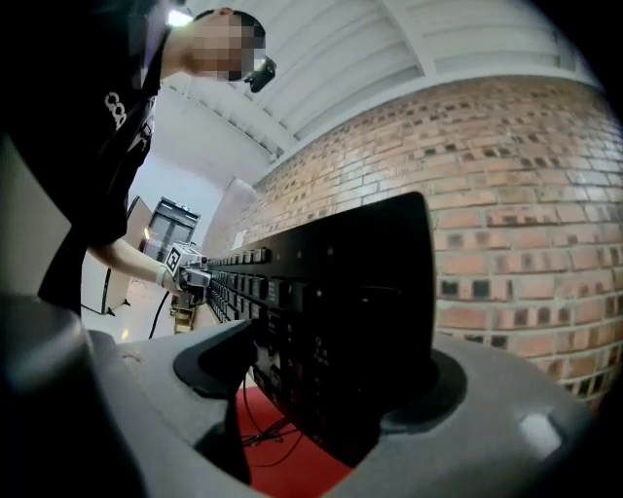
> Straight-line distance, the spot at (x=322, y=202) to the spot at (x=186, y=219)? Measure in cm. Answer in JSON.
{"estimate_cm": 663.5}
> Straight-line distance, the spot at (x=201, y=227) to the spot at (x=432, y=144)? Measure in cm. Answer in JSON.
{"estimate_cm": 646.5}
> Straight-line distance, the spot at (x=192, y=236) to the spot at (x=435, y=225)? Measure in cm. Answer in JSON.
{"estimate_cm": 664.0}
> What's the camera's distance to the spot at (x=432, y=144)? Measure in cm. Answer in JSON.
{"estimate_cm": 39.4}
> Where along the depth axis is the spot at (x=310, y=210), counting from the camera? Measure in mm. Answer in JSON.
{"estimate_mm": 757}
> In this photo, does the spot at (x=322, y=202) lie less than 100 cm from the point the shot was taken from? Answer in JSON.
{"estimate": true}
